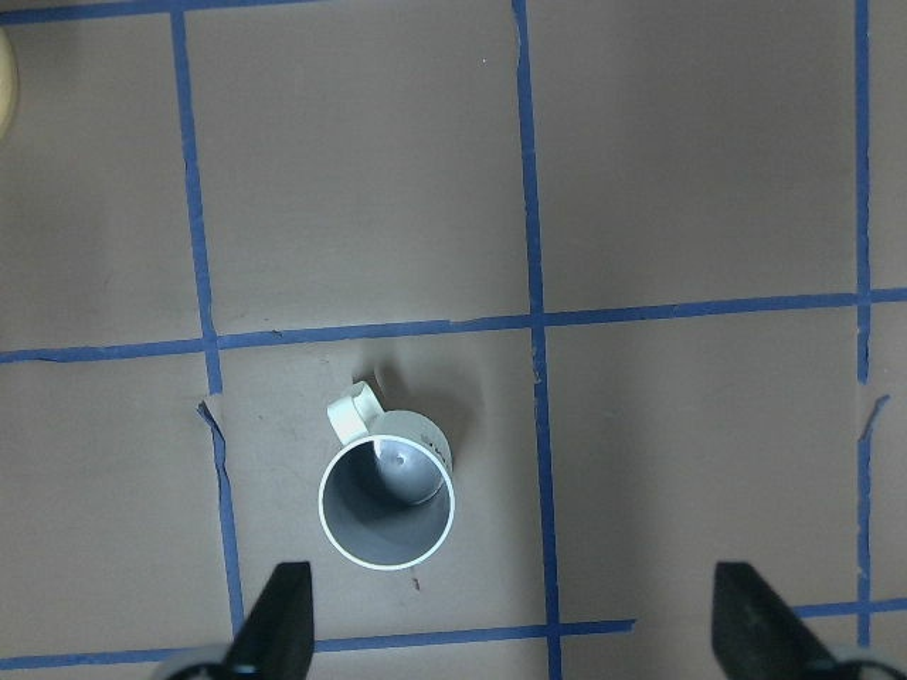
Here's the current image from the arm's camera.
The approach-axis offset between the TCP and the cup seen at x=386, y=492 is 0.32 meters.
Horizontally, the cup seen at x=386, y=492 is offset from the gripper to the left.
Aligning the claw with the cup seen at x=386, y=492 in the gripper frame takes 0.07 meters left and 0.09 meters down.
